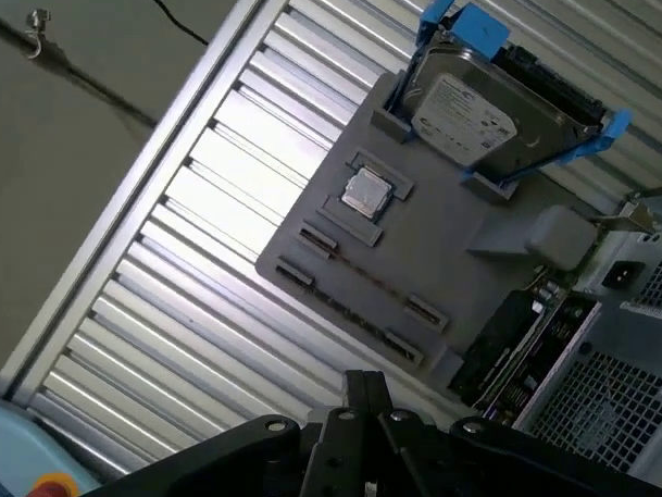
Estimate the camera's range to the ram at [371, 280].
36.4 cm
Report the depth value at point [490, 236].
33.2 cm
What depth does the camera see point [26, 295] at?
112.9 cm
Depth to point [119, 209], please.
36.5 cm
What is the distance between the camera and point [253, 48]?
37.0 cm
